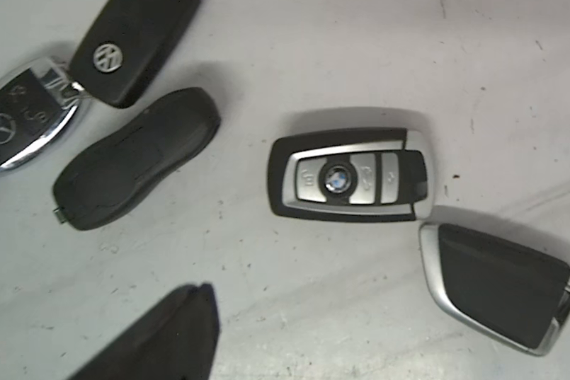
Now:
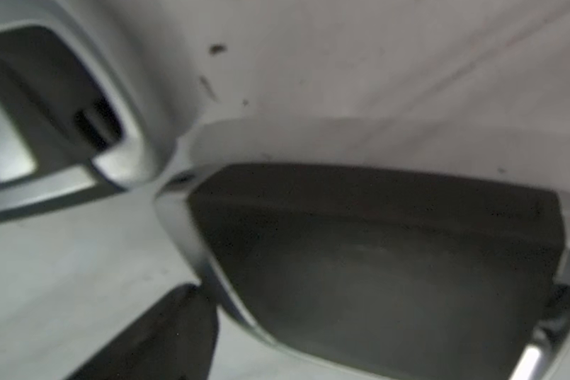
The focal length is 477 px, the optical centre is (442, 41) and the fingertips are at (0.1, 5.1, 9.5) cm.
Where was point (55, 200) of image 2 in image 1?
[393, 216]
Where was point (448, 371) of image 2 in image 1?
[517, 336]
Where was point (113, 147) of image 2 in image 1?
[422, 200]
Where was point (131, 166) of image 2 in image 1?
[423, 210]
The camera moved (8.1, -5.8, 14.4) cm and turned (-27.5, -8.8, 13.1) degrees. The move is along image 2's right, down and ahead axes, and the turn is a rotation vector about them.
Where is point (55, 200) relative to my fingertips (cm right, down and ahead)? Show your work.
Same point in image 1: (393, 216)
Lens distortion: small
Without the rotation = (393, 216) rotated by (27.5, 8.8, -13.1) degrees = (481, -21)
Shift in x = 481 − 55 = 426 px
Pixels from centre = 481 − 442 = 39 px
Depth = (focal length × move right − pixels from centre × move ahead) / shift = (477 × 8.1 − 39 × 14.4) / 426 = (3863.7 − 561.6) / 426 = 3302.1 / 426 = 7.8 cm
Right of the camera ≈ -6.3 cm
Down from the camera ≈ 2.4 cm
Offset = (right, down, depth) − fingertips = (-6.3, 2.4, 7.8) − (0.1, 5.1, 9.5) = (-6.4, -2.7, -1.7) cm
Between the fingers? no
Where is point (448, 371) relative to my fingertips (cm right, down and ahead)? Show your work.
Same point in image 1: (517, 336)
Lens distortion: small
Without the rotation = (517, 336) rotated by (27.5, 8.8, -13.1) degrees = (613, 55)
Shift in y = 55 − 371 = -316 px
Pixels from centre = 55 − 41 = 14 px
Depth = (focal length × move down − pixels from centre × move ahead) / shift = (477 × (-5.8) − 14 × 14.4) / (-316) = (-2766.6 − 201.6) / (-316) = -2968.2 / (-316) = 9.4 cm
Right of the camera ≈ 0.1 cm
Down from the camera ≈ 6.1 cm
Offset = (right, down, depth) − fingertips = (0.1, 6.1, 9.4) − (0.1, 5.1, 9.5) = (0.0, 1.0, -0.1) cm
Between the fingers? yes
